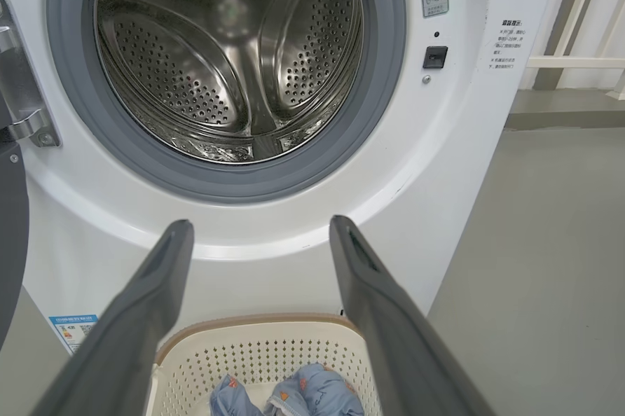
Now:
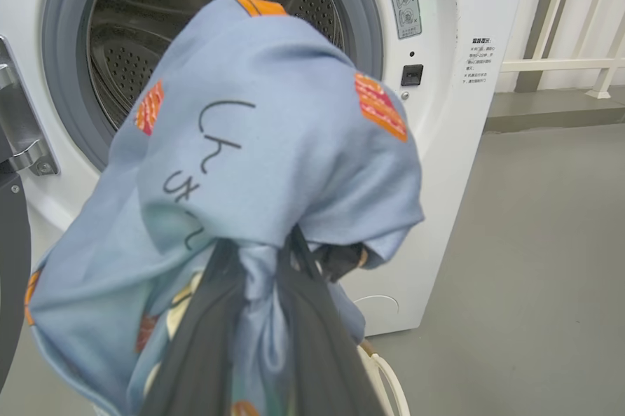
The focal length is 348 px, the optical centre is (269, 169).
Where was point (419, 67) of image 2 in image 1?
[443, 49]
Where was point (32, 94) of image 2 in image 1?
[35, 60]
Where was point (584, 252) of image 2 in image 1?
[598, 256]
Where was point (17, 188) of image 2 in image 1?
[16, 157]
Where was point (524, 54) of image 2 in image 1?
[545, 51]
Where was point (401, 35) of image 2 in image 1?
[426, 13]
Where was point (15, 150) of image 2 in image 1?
[15, 118]
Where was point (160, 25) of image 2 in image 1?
[173, 0]
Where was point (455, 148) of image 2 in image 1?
[475, 138]
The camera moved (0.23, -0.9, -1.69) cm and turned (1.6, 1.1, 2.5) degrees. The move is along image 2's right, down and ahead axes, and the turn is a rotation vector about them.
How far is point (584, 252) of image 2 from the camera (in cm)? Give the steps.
Match in image 1: (598, 256)
Lens distortion: too large to triangulate
Estimated depth ≈ 73.7 cm
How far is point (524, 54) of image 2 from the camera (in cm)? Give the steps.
Match in image 1: (545, 51)
Lens distortion: too large to triangulate
Estimated depth ≈ 131.9 cm
